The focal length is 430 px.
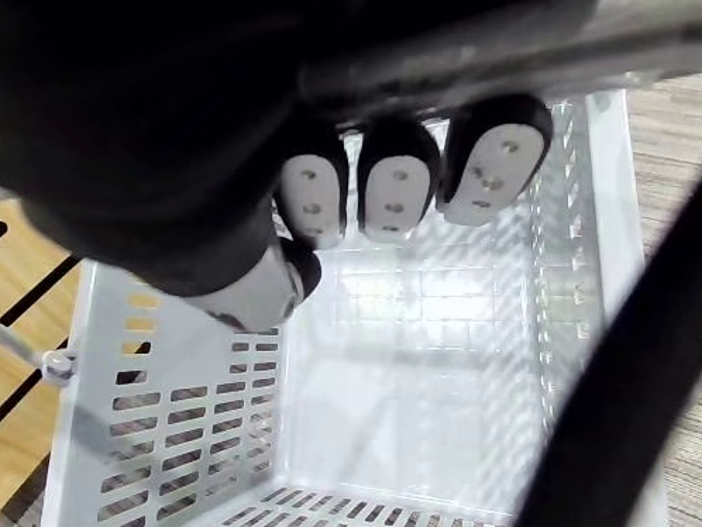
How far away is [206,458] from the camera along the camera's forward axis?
0.303 m

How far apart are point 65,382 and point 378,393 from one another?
233 millimetres

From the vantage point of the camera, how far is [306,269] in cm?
11.7

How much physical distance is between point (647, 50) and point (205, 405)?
1.028ft

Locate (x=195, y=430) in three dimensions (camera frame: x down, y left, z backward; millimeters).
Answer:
(118, 110, -294)

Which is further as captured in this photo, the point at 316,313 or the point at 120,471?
the point at 316,313

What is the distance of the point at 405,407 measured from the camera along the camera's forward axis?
357mm

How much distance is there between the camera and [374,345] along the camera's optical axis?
1.229 feet

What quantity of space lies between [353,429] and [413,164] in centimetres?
32.4

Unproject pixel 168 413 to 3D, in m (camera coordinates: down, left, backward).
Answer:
(0.100, 0.121, -0.275)

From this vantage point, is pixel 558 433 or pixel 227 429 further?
pixel 227 429

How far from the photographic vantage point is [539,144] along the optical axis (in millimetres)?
76

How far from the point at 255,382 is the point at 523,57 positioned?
334 mm

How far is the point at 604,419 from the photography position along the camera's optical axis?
52 millimetres

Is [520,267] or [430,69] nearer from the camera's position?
[430,69]

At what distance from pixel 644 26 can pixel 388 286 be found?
330mm

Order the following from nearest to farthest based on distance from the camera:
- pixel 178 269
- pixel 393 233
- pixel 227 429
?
pixel 178 269 < pixel 393 233 < pixel 227 429

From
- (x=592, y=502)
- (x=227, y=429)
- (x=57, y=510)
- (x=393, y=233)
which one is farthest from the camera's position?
(x=227, y=429)

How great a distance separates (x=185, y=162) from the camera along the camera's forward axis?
0.192 ft

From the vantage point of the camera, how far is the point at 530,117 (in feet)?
0.231

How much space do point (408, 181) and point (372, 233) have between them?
2.3 centimetres

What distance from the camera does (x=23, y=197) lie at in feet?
0.201

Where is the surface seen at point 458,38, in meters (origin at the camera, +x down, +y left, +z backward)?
(-0.033, -0.016, -0.064)
